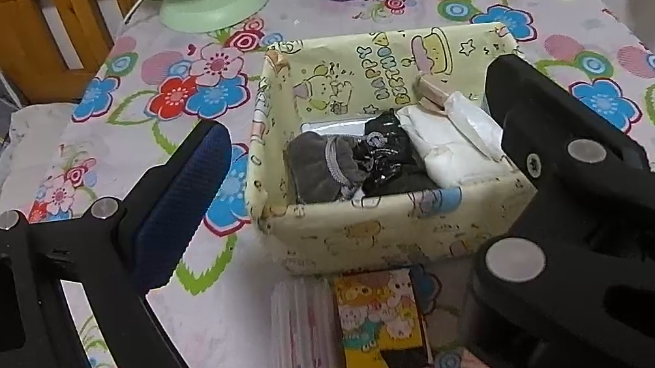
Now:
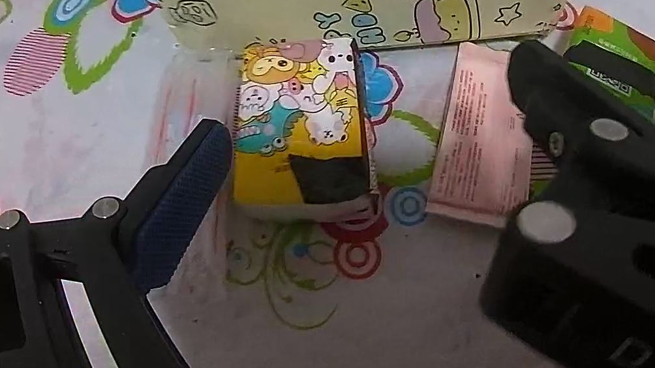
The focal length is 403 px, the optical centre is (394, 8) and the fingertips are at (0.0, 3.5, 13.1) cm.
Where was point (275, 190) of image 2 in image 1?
out of view
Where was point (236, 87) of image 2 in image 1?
[334, 305]
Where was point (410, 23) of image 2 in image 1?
[446, 251]
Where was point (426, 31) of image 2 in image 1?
[457, 252]
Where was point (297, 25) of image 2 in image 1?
[370, 261]
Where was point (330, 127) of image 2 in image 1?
[401, 329]
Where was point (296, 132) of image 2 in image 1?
[381, 335]
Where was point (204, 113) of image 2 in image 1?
[317, 324]
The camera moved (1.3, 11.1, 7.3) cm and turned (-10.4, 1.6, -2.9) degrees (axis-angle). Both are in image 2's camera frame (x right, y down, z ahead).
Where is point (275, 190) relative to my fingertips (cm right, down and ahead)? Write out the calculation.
Same point in image 1: out of view, so can't triangulate
Depth by eye ≈ 12.0 cm
Right of the camera ≈ -4.0 cm
Down from the camera ≈ 6.0 cm
Offset = (right, down, depth) - fingertips = (-4.0, 6.0, 12.0) - (0.0, 3.5, 13.1) = (-4.0, 2.5, -1.1) cm
Would closing now pinch that exact spot? no
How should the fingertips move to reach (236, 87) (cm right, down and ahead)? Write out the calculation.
Same point in image 1: (334, 305)
Lens distortion: too large to triangulate
Depth by eye ≈ 15.0 cm
Right of the camera ≈ -6.3 cm
Down from the camera ≈ 3.1 cm
Offset = (right, down, depth) - fingertips = (-6.3, 3.1, 15.0) - (0.0, 3.5, 13.1) = (-6.3, -0.4, 1.9) cm
Would closing now pinch that exact spot? no
